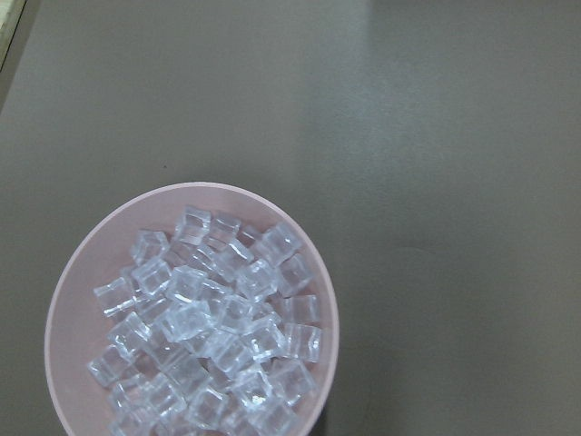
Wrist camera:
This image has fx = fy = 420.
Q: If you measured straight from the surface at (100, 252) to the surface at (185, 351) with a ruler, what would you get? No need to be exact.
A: around 9 cm
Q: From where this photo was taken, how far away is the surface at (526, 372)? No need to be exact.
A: around 32 cm
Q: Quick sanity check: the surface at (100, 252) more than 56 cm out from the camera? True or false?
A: false
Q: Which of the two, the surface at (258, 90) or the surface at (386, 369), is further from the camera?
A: the surface at (258, 90)
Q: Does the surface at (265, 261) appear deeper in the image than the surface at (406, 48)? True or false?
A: false
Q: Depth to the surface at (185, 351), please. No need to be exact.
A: around 30 cm
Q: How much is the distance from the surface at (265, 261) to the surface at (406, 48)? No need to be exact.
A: around 25 cm
